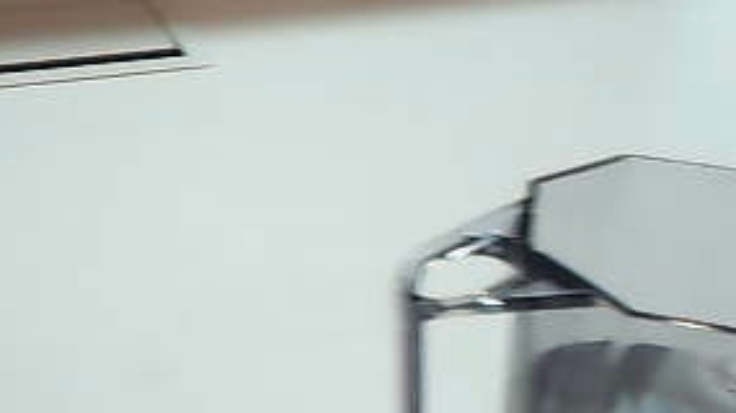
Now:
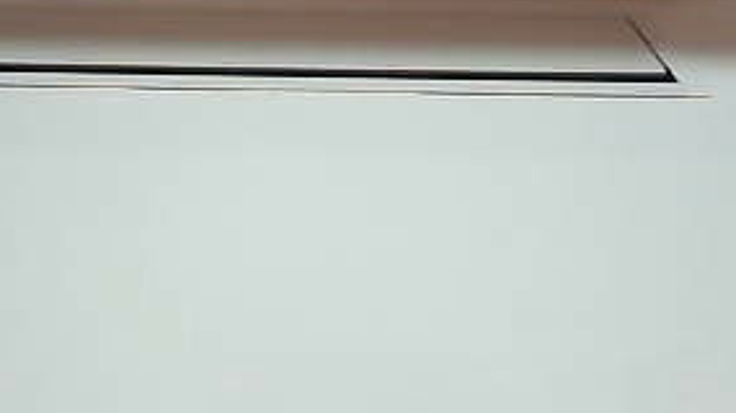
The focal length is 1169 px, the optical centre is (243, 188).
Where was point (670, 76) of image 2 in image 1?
[178, 50]
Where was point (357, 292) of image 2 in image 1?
out of view
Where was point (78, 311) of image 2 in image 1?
out of view
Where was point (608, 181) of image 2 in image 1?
[117, 158]
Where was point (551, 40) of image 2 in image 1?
[71, 27]
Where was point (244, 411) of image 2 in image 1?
out of view
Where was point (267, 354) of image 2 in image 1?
out of view
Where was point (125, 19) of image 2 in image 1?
out of view
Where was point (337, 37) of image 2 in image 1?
out of view
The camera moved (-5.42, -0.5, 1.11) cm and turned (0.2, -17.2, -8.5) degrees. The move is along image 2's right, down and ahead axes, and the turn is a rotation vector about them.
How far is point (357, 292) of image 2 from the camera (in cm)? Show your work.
Match in image 1: out of view, so can't triangulate
Depth by eye: about 43.0 cm
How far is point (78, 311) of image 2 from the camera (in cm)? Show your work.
Match in image 1: out of view, so can't triangulate
Depth by eye: about 41.9 cm
